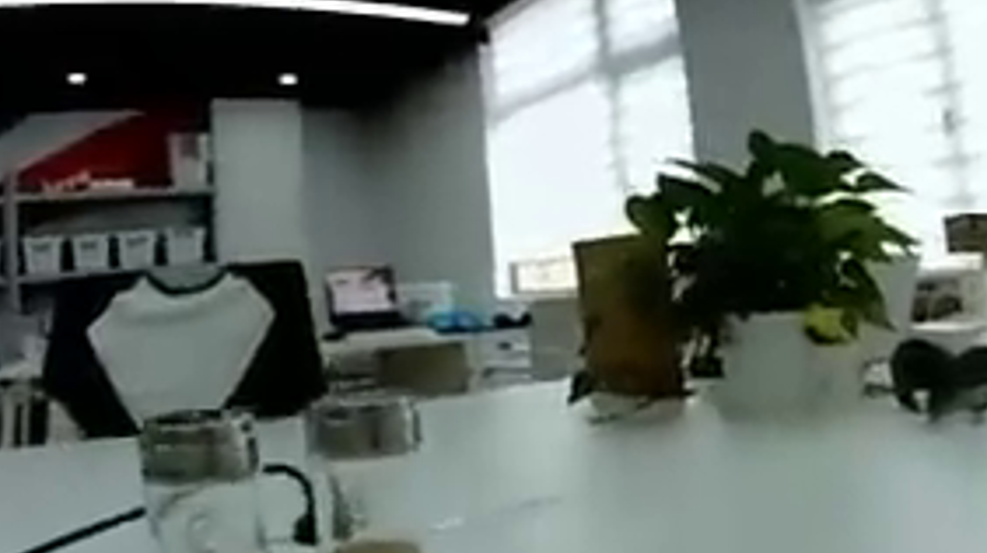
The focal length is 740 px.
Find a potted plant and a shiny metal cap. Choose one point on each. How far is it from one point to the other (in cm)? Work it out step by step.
Potted plant: pixel (775, 239), depth ≈ 83.8 cm
Shiny metal cap: pixel (183, 442), depth ≈ 29.3 cm
Difference in the image plane ≈ 56.5 cm
Depth difference = 83.8 - 29.3 = 54.5 cm
Distance = sqrt(difference in the image plane^2 + depth difference^2) = sqrt(56.5^2 + 54.5^2) = 78.5 cm
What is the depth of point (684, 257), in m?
0.946
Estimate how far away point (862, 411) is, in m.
0.802
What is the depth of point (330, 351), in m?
3.040
